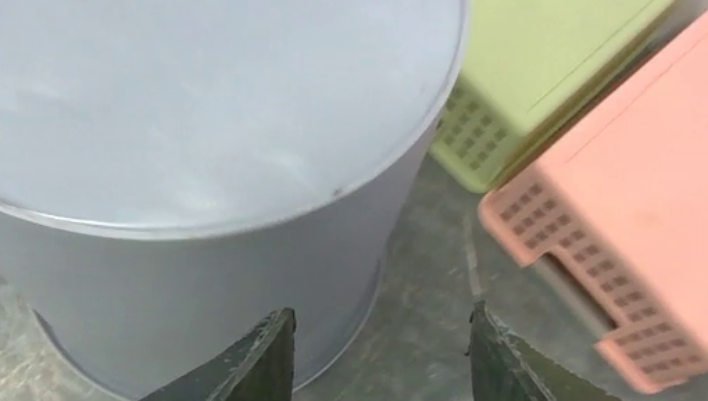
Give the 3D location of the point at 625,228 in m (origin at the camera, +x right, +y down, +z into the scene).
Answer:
(0.188, 0.019, 0.403)

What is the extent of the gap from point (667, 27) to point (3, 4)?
59.6cm

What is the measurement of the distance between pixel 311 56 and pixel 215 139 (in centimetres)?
4.1

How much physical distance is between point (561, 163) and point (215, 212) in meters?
0.313

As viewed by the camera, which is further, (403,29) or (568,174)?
(568,174)

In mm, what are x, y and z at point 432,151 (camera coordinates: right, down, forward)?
(65, -39, 498)

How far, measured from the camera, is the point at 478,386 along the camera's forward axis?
0.426 ft

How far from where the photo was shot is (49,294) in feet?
0.705

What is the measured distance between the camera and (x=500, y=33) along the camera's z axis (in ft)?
1.488

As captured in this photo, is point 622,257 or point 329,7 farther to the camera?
point 622,257

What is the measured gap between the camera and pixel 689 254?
1.327 feet

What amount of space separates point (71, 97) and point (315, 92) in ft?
0.218

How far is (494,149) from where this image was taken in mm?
453

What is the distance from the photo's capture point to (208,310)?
0.211 metres

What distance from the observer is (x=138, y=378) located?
31.9 cm

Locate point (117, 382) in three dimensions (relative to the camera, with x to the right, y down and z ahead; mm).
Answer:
(-140, 108, 354)

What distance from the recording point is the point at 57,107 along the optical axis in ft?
0.546

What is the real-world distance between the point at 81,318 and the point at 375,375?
9.22 inches

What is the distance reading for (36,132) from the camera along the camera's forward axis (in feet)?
0.533

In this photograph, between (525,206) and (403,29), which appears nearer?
(403,29)

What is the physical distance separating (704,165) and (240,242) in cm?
40.1

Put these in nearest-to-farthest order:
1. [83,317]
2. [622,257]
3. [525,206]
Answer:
[83,317], [622,257], [525,206]

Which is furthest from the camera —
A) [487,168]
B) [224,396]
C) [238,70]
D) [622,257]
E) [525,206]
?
[487,168]
